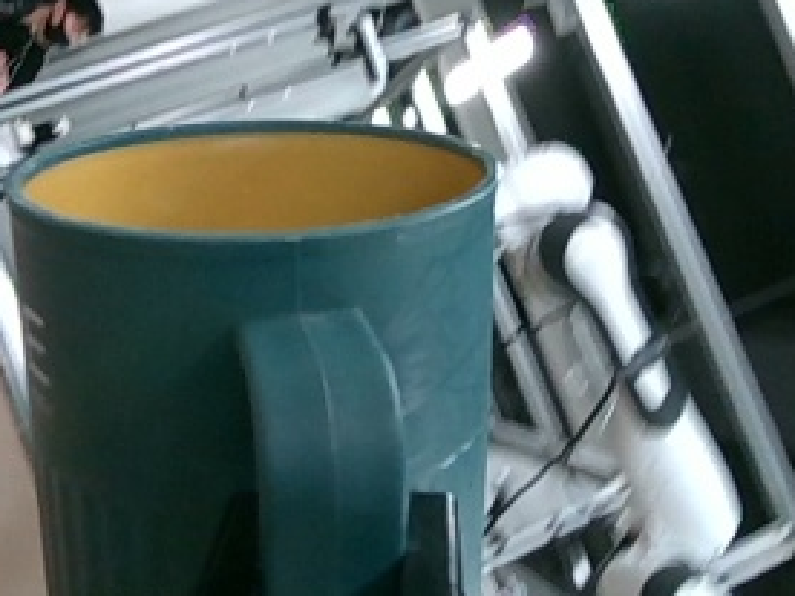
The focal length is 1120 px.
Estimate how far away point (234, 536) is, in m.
0.145
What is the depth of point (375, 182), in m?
0.206
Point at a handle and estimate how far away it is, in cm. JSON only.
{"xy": [321, 375], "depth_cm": 13.1}
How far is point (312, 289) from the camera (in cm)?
14.1
